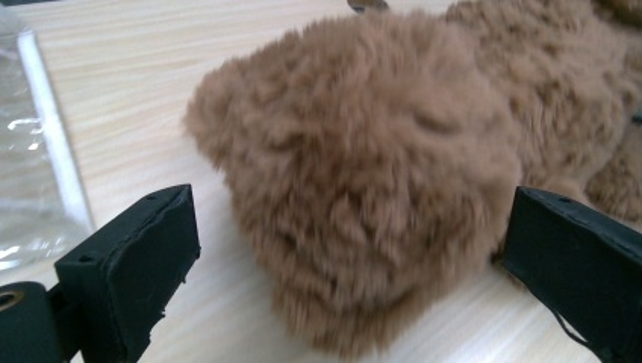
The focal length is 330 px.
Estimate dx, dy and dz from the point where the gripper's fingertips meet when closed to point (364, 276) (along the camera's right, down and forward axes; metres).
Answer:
(0.005, 0.026, 0.001)

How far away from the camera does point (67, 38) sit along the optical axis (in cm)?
26.4

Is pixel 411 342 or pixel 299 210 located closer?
pixel 299 210

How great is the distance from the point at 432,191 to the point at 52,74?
0.283m

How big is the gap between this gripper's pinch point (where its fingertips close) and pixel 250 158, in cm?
3.9

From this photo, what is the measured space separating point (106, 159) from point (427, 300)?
207 millimetres

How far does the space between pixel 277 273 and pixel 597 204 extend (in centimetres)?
23.6

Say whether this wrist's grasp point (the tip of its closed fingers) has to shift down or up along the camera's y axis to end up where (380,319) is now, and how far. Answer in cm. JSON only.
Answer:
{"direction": "down", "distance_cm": 4.8}

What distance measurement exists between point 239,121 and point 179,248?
0.062 meters

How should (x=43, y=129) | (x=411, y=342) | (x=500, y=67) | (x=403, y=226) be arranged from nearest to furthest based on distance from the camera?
(x=403, y=226) < (x=500, y=67) < (x=411, y=342) < (x=43, y=129)

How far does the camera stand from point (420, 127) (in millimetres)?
110

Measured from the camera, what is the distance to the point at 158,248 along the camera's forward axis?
0.234 feet

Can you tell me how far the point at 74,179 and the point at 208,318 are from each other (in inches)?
4.69

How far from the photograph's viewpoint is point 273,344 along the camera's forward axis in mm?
170

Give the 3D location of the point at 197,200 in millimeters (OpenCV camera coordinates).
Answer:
(-77, 12, 206)

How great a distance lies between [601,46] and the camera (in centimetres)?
16.8

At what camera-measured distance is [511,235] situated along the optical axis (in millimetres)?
84

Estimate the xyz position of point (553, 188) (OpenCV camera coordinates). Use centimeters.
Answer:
(11.8, 0.4, 16.4)

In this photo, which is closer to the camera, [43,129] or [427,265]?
[427,265]

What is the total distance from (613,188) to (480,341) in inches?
5.54

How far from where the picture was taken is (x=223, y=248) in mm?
192

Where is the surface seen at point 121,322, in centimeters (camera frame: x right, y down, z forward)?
(-3.6, 2.6, 6.0)

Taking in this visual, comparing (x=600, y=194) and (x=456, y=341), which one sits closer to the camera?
(x=456, y=341)

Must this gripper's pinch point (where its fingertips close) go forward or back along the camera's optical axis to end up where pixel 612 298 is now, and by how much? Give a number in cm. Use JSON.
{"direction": "back", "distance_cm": 5.2}

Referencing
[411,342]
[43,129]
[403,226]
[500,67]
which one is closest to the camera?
[403,226]

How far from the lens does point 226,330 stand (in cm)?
17.0

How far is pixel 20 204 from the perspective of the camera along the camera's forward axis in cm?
18.5
